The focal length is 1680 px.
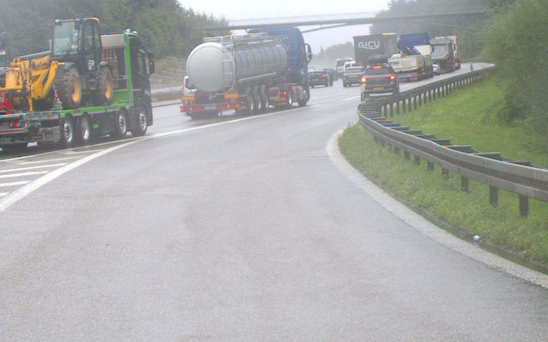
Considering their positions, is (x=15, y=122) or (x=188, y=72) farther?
(x=188, y=72)

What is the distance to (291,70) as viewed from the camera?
72985 millimetres

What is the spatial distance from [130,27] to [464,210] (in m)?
32.5

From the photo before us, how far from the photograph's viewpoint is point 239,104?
6597cm

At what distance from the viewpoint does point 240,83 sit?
6612cm

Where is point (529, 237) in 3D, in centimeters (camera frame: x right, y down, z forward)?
(243, 63, 1606)

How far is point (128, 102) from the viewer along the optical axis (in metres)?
50.0

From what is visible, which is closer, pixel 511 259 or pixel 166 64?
pixel 511 259

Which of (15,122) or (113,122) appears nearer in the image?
(15,122)

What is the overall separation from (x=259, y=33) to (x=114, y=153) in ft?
107

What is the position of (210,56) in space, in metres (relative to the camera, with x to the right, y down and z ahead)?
(-2.50, -4.48, 66.31)

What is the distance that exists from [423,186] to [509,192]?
10.4ft

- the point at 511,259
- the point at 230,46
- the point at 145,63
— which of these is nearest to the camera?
the point at 511,259

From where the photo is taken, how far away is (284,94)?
7388 centimetres

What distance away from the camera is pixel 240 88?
6589cm

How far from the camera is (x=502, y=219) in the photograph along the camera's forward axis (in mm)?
17476

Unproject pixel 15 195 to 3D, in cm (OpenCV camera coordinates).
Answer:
(-389, 37, 2543)

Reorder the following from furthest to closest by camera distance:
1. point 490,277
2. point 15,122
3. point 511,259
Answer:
point 15,122
point 511,259
point 490,277

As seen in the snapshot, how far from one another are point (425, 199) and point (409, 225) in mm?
3738

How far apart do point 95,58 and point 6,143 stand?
3811mm

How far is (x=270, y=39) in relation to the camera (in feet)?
234

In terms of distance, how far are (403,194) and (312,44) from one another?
176ft

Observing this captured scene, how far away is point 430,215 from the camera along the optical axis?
66.8ft
